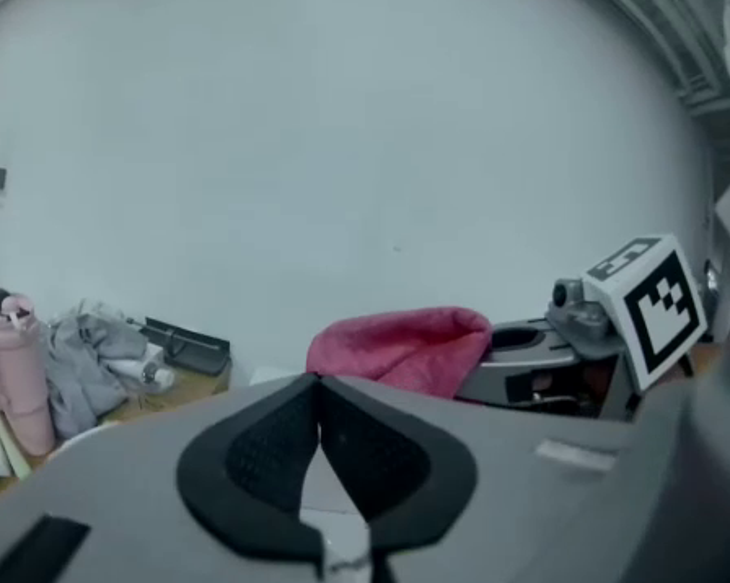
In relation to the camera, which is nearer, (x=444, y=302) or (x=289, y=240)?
(x=289, y=240)

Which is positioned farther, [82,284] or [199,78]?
[82,284]

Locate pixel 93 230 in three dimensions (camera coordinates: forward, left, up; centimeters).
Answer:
(48.1, 86.9, 16.9)

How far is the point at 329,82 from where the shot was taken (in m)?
0.516

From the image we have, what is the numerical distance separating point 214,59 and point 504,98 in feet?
2.965

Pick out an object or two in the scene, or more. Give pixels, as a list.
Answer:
- pink cloth (404, 341)

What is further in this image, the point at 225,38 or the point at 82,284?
the point at 82,284

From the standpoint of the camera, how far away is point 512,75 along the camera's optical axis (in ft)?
1.951

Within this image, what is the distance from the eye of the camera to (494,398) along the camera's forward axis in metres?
0.149

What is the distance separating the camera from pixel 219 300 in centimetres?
60.7

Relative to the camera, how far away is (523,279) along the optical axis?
2.479 ft

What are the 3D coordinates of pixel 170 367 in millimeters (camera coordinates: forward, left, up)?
(536, 514, -230)

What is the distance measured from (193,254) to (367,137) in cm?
57.9

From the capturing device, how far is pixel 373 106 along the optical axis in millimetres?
553

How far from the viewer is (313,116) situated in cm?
53.3

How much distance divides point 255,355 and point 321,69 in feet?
2.768

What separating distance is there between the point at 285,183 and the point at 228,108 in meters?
0.283

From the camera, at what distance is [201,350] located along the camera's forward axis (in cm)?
60.1
